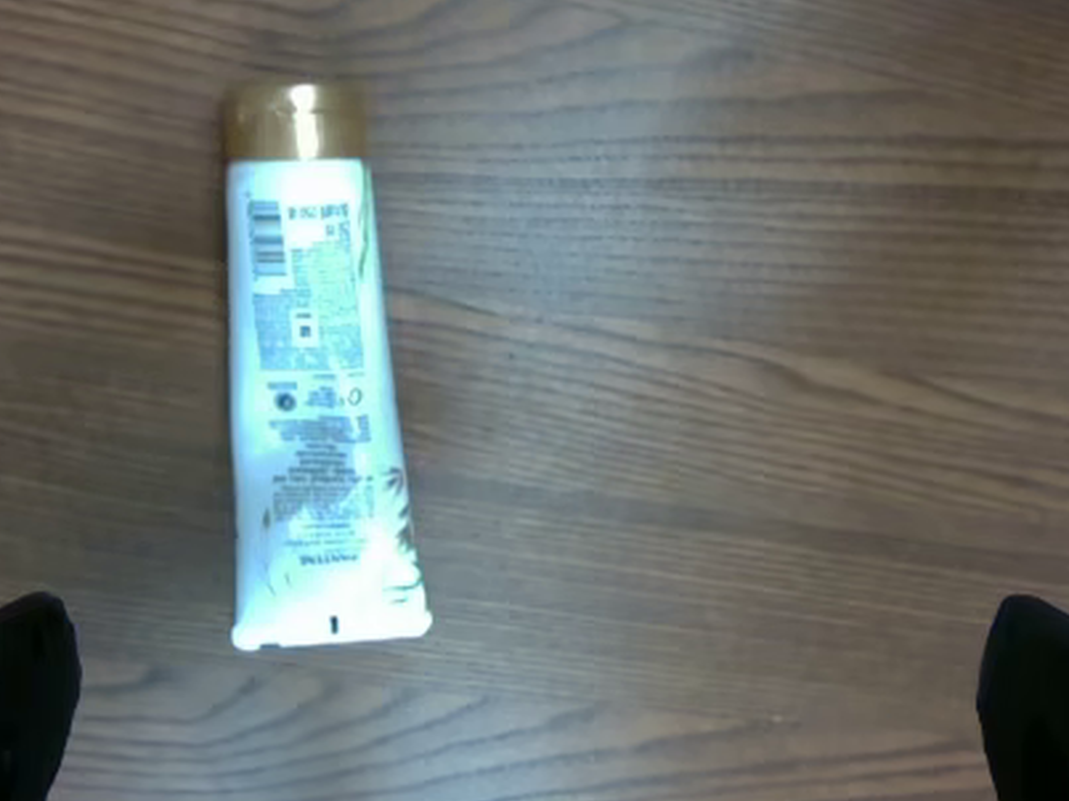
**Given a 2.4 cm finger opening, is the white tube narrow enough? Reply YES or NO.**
NO.

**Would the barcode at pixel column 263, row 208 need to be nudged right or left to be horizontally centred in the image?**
Right.

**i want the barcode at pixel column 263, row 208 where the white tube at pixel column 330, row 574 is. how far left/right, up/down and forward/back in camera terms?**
1.5 cm right, then 13.3 cm down, then 3.5 cm forward.

